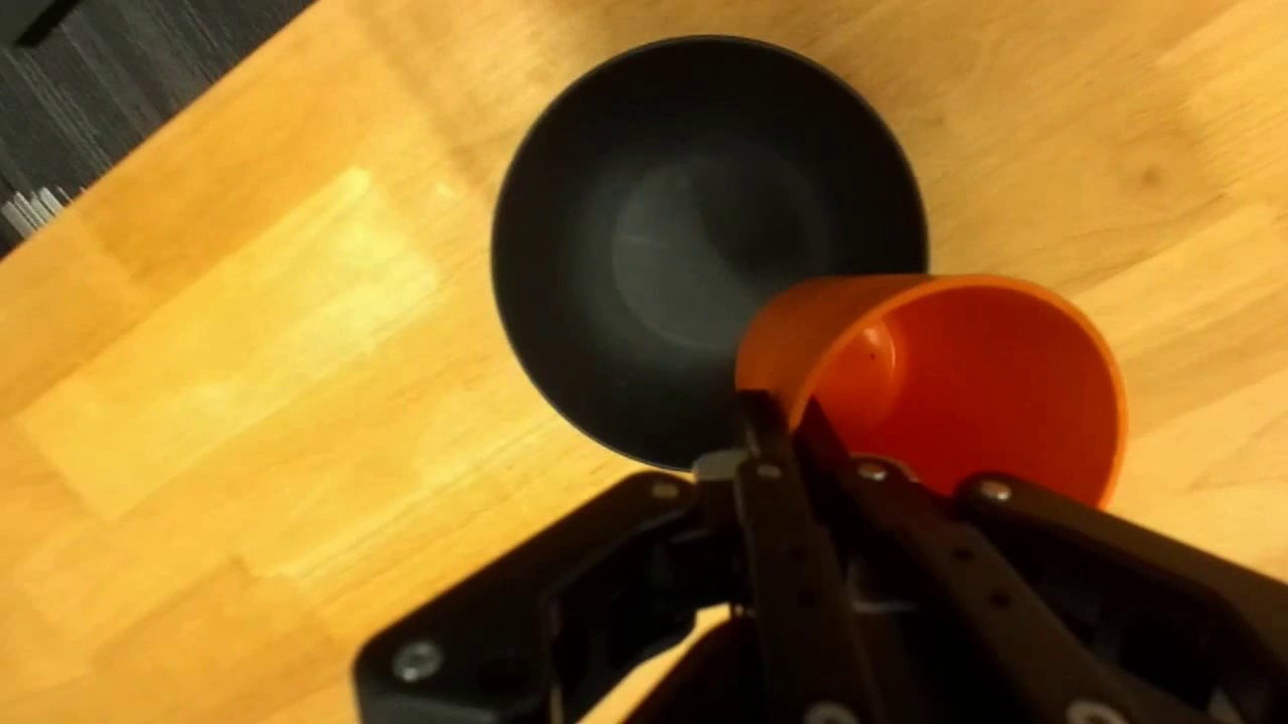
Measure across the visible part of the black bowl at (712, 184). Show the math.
Actual size ≈ 17.2 cm
Opposite edges: (530, 376), (847, 86)
Apparent size = √((847 − 530)² + (376 − 86)²) = 430 px
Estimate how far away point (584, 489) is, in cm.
40.8
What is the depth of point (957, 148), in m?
0.333
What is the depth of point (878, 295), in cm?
16.7
